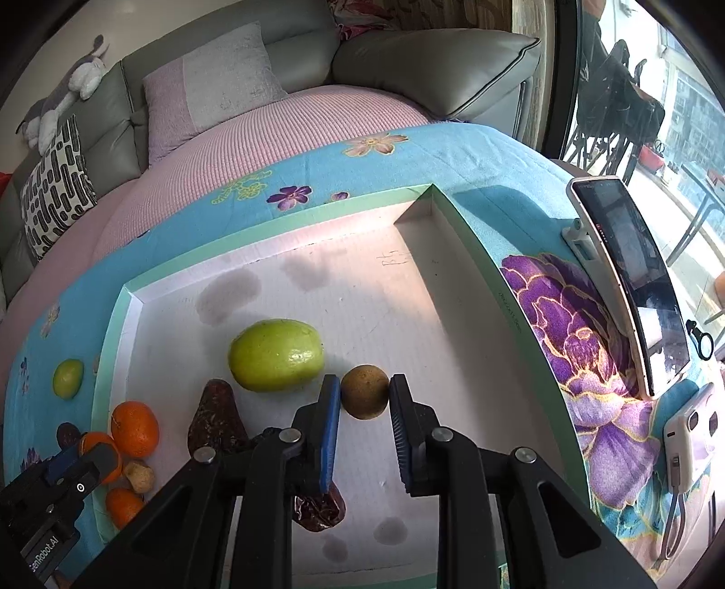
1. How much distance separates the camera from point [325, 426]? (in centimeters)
8 centimeters
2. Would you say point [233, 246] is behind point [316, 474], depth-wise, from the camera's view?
yes
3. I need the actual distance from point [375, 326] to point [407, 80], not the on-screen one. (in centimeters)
52 centimeters
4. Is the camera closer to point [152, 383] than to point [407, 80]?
yes
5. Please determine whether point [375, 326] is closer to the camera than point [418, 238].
yes
